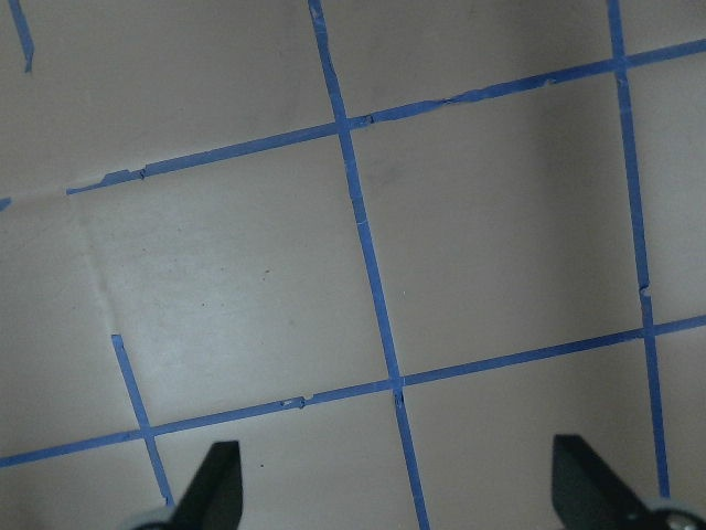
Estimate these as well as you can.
<question>distance camera pixel (35,297)</question>
<answer>47.5 cm</answer>
<question>camera to pixel (66,338) distance pls</question>
<answer>48.3 cm</answer>
<question>Let me know whether pixel (359,499) is farther from the camera than 32 cm. Yes or no?</question>
<answer>Yes</answer>
<question>Work out how far pixel (66,338) is from pixel (214,496).</question>
<answer>43.5 cm</answer>
<question>Can you tell me which is farther away, pixel (214,496) or pixel (442,152)?</question>
<answer>Pixel (442,152)</answer>
<question>Tell me how far into the scene pixel (244,414) sits, measured from the camera.</question>
<answer>49.6 cm</answer>
<question>Judging from the image, how far is pixel (247,242) from pixel (359,499)?</question>
<answer>27.9 cm</answer>
<question>Find the depth of pixel (247,242).</question>
<answer>46.4 cm</answer>
